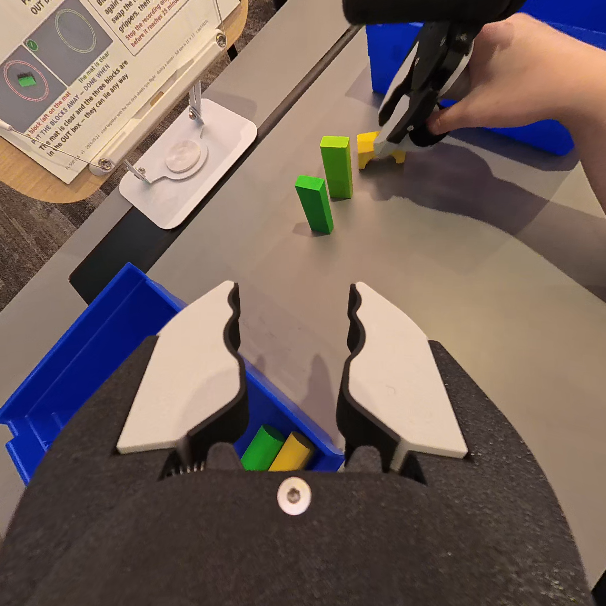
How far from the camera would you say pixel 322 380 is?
32.3 centimetres

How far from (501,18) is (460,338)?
263mm

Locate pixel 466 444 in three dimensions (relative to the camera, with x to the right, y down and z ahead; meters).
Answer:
(0.036, 0.032, 0.063)

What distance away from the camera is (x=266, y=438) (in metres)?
0.286

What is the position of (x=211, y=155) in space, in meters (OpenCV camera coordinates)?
(-0.150, -0.240, 0.448)

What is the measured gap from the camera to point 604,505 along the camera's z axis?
0.246m

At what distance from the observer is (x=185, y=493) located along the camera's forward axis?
49 millimetres

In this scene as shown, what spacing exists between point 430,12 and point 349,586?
0.301 meters

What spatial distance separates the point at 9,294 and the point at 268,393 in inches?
80.62

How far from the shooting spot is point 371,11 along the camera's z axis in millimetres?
201

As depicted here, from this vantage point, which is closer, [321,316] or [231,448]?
[231,448]

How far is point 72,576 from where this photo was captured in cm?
4.0

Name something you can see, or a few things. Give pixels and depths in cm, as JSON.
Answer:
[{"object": "blue bin", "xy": [84, 357], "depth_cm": 31.8}, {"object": "lime green pillar", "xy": [337, 167], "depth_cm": 32.4}, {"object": "table", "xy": [414, 292], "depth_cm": 32.8}, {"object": "dark green pillar", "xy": [314, 205], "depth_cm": 31.6}, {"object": "yellow cylinder", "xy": [290, 454], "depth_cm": 27.7}]

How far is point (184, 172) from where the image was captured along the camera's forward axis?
0.445 m

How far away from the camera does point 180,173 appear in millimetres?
445

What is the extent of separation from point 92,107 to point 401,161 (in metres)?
0.356

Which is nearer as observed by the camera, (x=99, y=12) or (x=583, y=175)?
(x=99, y=12)

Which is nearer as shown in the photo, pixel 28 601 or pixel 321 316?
pixel 28 601
